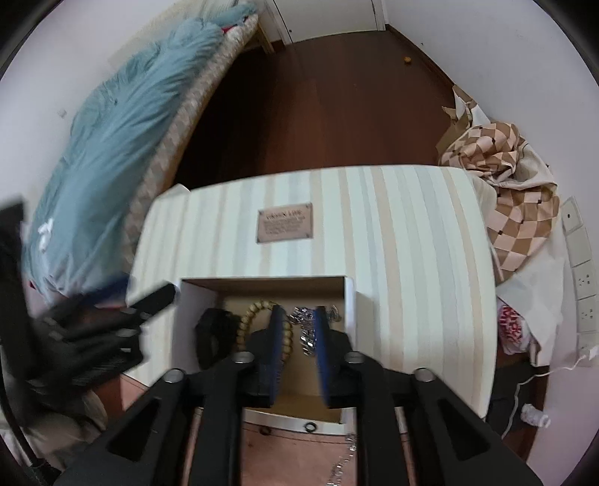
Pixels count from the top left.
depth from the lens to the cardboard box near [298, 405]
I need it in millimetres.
180
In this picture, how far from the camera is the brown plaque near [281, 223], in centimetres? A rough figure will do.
29
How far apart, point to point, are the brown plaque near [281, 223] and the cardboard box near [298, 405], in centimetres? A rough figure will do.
21
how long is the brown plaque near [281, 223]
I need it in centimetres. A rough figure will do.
7
